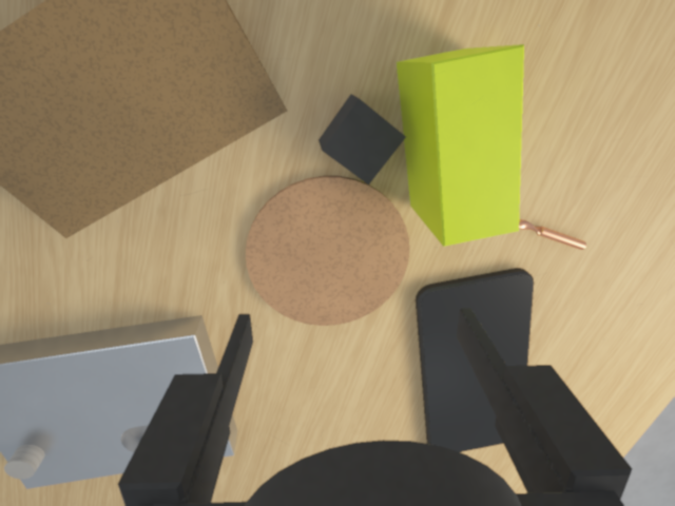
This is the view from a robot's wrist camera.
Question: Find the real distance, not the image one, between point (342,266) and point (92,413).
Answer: 181mm

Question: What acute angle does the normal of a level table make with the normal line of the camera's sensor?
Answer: 26°

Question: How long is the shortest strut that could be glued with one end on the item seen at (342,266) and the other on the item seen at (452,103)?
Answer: 8mm

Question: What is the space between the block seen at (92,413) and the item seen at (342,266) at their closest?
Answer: 40mm

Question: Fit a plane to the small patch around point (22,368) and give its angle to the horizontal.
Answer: 0°

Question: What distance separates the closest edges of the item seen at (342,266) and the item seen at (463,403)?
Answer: 15mm

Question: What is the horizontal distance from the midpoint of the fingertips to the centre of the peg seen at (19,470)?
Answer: 236mm

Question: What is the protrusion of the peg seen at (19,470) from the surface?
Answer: 12mm

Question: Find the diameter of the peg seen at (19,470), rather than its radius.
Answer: 17mm

